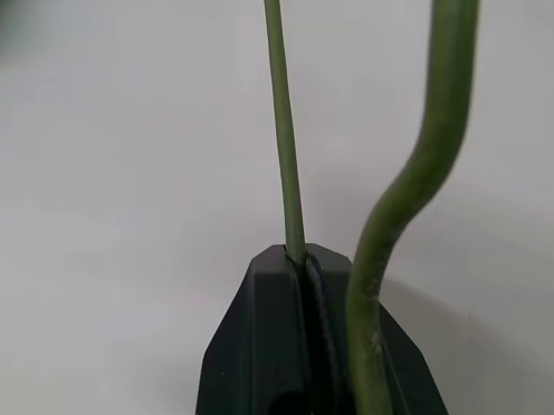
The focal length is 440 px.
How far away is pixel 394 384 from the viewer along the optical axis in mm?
63

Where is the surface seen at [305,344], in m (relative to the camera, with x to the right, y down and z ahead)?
(0.004, 0.020, 0.066)

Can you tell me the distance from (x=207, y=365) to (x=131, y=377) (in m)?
0.064

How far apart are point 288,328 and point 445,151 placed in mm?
33

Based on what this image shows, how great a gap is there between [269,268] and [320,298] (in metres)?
0.011

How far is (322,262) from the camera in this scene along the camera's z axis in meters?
0.078

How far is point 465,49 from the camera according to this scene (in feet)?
0.165

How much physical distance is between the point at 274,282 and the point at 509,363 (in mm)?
72

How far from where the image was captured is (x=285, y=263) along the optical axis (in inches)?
3.18

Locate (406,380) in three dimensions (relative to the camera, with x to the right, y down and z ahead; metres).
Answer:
(0.018, 0.025, 0.063)

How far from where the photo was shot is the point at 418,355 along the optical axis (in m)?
0.067

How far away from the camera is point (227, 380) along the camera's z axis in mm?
61

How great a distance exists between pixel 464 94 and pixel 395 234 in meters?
0.019

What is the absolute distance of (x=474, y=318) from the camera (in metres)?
0.111

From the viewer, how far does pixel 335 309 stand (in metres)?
0.068

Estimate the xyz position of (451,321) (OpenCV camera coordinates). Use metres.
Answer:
(0.042, 0.028, 0.110)

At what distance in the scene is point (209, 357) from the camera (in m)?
0.064

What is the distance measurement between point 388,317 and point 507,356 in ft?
0.192

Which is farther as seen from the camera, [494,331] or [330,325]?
[494,331]
